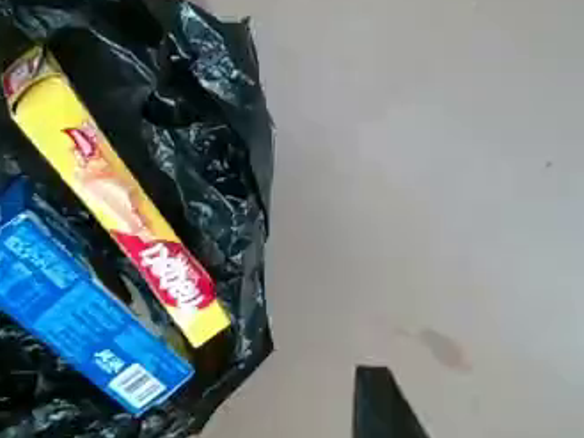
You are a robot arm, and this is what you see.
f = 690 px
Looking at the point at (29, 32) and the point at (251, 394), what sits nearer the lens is the point at (29, 32).
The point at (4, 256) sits 0.403 meters from the camera.
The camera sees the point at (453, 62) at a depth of 0.538 meters.
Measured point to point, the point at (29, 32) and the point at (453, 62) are 0.321 meters apart.
